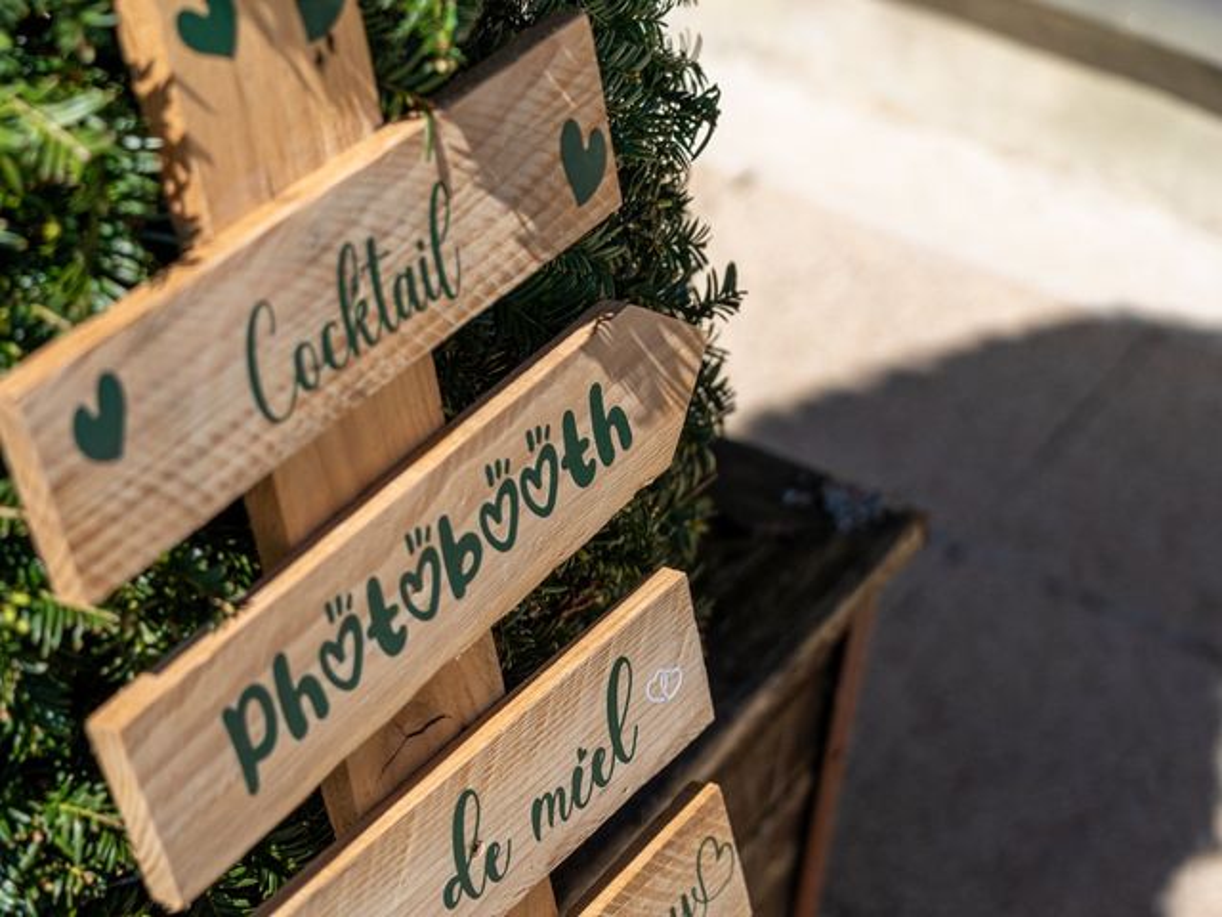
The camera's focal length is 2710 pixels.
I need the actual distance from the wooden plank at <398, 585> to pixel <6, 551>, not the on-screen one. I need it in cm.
approx. 19.4 centimetres
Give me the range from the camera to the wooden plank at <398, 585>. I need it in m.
approx. 1.374 metres
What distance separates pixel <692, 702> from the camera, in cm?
approx. 160.1 centimetres
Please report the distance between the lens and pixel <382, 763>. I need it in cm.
approx. 143.9 centimetres
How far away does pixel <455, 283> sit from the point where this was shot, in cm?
approx. 137.9 centimetres
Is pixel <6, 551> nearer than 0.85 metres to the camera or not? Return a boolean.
false
